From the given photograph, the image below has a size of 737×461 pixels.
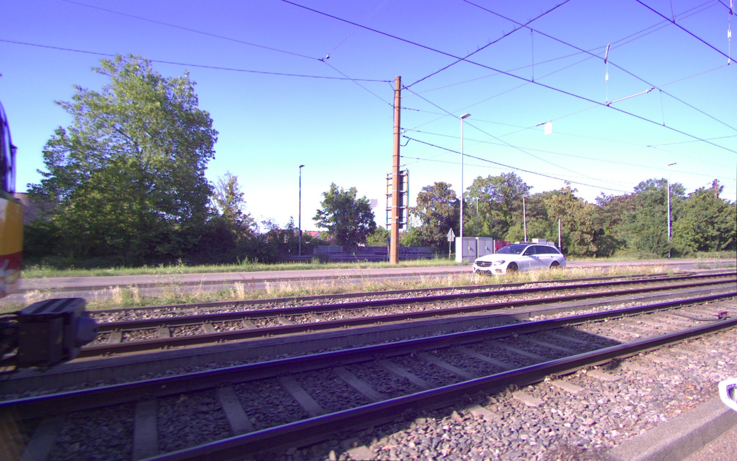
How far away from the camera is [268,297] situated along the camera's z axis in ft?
27.5

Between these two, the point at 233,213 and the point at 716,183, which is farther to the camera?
the point at 716,183

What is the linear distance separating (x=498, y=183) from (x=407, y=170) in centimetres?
4013

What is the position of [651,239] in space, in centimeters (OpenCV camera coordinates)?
(2578, 59, 3482)

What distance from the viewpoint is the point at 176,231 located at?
28.4 m

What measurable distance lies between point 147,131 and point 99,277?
18186 mm

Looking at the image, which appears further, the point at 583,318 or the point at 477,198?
the point at 477,198

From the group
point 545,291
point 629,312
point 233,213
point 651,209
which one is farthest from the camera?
point 651,209

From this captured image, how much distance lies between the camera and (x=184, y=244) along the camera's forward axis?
27563mm

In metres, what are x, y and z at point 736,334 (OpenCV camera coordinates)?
(5.97, 1.58, 6.18)

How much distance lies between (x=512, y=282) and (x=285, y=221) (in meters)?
25.9

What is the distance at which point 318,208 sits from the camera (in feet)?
128

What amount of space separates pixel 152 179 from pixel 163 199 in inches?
60.8

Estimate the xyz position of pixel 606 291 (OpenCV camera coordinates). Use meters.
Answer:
(6.72, 1.58, 10.81)

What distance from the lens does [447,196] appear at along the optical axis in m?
51.2

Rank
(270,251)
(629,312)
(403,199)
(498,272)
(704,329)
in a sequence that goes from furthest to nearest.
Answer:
(270,251), (403,199), (498,272), (629,312), (704,329)

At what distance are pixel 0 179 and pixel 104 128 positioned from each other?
2705cm

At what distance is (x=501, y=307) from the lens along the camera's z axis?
24.3 ft

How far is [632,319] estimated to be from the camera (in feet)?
24.0

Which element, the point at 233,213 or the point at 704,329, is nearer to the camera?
the point at 704,329

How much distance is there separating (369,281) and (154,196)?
19.1 m

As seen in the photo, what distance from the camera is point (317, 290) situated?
9.35 metres

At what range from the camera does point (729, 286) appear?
13.0 meters
